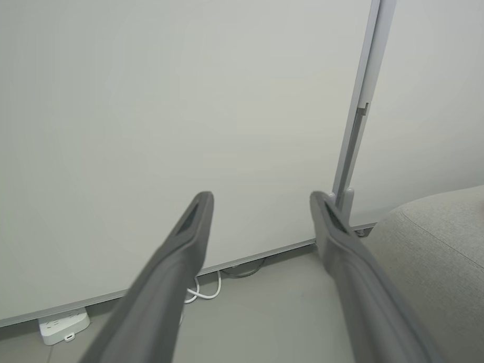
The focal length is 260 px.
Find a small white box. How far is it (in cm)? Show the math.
Position in the image: (61, 324)
Edge pixels: (61, 313), (68, 341)
Size in pixels = sqrt((68 - 61)^2 + (341 - 313)^2) = 29 px
True size: about 6.4 cm
Distance from the camera = focal length * true size / size in pixels = 260 * 6.4 / 29 = 57.4 cm
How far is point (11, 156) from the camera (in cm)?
40.2
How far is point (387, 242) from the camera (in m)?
0.516
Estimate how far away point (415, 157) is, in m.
0.886
